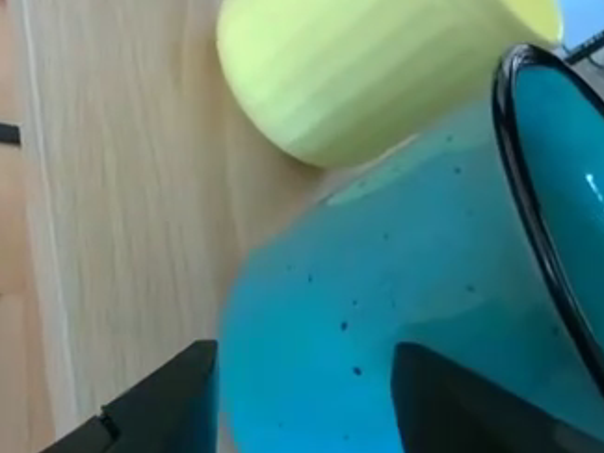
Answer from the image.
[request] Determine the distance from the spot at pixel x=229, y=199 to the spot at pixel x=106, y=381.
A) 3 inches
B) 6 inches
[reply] A
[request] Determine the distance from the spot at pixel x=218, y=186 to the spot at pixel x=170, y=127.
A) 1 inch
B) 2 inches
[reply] A
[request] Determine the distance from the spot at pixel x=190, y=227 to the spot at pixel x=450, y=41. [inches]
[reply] 4 inches
